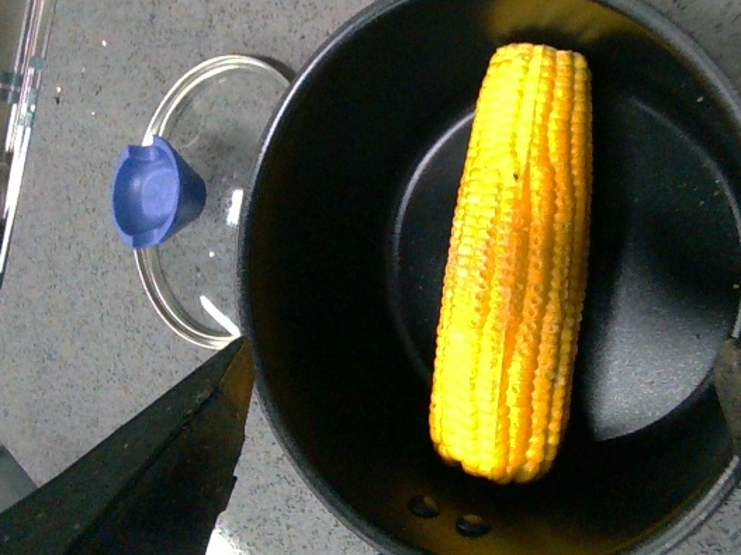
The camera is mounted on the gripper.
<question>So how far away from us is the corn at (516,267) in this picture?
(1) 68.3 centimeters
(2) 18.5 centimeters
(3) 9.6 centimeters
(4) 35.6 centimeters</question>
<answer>2</answer>
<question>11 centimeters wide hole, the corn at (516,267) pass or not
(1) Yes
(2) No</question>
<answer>1</answer>
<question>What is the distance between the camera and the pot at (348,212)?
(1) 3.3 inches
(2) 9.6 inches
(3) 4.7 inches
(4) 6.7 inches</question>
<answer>2</answer>
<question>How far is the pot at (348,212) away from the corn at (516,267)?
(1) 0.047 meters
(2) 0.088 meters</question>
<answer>2</answer>
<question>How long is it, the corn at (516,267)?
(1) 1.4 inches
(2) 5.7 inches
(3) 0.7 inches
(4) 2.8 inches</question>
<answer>2</answer>
